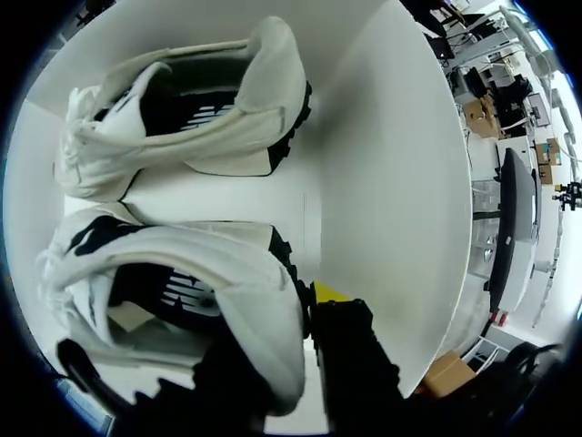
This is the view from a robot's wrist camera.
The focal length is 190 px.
**Question:** Judging from the image, how far is the point at (238, 98) from the point at (322, 151)? In centimetres, please. Answer in JSON.
**Answer:** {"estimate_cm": 11.8}

**Question:** Tell me how far into the scene the point at (238, 98) sits, measured from the camera. In centimetres, please. Answer in JSON.
**Answer:** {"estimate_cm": 6.8}

**Question:** How far away does the point at (199, 265) sit from the point where this was shot? In centimetres, please. Answer in JSON.
**Answer:** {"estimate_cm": 7.4}

**Question:** From the camera, how far is the point at (344, 234)? In centimetres, please. Answer in JSON.
**Answer:** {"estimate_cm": 14.3}

**Question:** If I'm looking through this camera, how far away is the point at (356, 150)? In centimetres, please. Answer in JSON.
**Answer:** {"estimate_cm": 12.2}

